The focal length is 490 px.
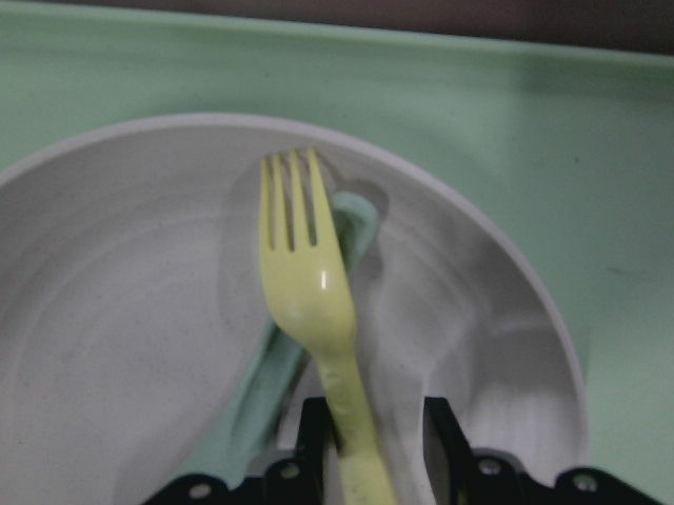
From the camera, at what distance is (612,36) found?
0.470 feet

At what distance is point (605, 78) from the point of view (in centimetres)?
14.3

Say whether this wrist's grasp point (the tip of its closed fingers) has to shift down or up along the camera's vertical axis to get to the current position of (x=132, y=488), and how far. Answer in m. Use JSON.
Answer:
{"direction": "down", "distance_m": 0.020}

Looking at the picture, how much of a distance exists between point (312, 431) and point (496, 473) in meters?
0.049

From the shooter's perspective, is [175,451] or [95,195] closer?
[95,195]

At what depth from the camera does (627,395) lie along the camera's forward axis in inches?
6.56

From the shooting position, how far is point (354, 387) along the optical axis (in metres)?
0.142

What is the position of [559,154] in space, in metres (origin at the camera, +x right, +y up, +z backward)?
(0.067, 0.030, -0.148)

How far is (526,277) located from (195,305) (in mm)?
98

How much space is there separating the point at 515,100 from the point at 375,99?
0.041m

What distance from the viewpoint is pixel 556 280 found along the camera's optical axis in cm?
15.7

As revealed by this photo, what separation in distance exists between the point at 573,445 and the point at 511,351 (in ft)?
0.145

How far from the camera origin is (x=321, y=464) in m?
0.120

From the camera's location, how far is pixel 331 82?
0.457 feet

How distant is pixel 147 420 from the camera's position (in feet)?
0.510

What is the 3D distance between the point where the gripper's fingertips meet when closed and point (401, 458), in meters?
0.015

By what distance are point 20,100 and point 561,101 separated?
0.507 feet

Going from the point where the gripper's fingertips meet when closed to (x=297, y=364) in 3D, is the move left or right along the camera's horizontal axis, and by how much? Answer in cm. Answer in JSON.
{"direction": "left", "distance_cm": 2.5}

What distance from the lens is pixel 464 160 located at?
147mm

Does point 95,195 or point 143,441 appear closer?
point 95,195

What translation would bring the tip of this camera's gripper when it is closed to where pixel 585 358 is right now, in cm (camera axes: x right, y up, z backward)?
(7.0, 2.2, -0.3)

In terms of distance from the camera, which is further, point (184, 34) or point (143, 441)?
point (143, 441)

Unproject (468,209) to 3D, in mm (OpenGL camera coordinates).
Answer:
(35, 12, -134)

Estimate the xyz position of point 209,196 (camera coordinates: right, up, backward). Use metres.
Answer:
(-0.037, 0.016, -0.138)

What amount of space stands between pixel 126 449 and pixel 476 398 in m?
0.115
